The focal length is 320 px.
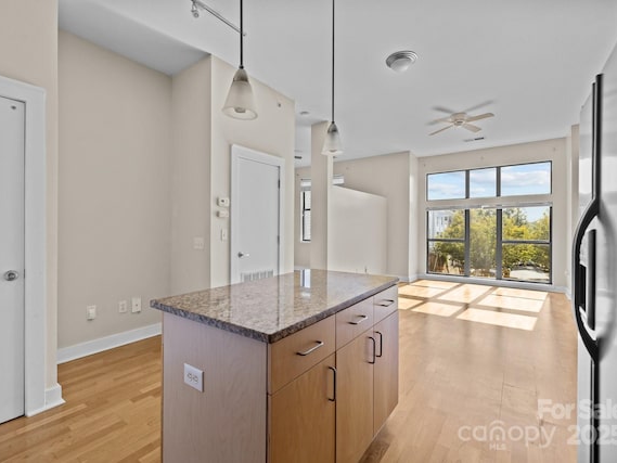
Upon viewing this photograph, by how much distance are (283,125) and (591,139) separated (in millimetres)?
3537

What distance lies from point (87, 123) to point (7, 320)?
6.14ft

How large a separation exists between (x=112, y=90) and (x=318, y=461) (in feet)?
11.8

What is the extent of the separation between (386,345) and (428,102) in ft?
12.2

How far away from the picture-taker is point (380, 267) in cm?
731

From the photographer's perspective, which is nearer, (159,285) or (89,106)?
(89,106)

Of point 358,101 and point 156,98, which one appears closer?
point 156,98

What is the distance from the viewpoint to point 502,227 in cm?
680

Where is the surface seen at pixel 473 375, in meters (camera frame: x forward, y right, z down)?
(2.75, 1.41, 1.23)

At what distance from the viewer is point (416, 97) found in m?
4.26

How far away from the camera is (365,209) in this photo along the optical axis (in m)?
6.74

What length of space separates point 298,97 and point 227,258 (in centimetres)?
237

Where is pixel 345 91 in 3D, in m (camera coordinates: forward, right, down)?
(4.10, 0.47, -1.80)

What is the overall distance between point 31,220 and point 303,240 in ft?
21.7

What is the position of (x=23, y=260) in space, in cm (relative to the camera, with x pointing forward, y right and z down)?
(205, -186, 19)

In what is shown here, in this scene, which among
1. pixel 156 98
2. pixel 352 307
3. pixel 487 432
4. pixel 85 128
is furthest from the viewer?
pixel 156 98

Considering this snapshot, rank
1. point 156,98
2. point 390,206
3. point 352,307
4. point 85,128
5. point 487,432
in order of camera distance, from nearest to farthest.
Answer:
point 352,307 → point 487,432 → point 85,128 → point 156,98 → point 390,206

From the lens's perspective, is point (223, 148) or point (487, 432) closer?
point (487, 432)

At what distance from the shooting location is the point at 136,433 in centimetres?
191

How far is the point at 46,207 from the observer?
2.14 meters

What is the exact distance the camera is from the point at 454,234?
736 centimetres

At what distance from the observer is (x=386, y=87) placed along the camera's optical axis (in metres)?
3.96

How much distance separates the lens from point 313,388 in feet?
4.14
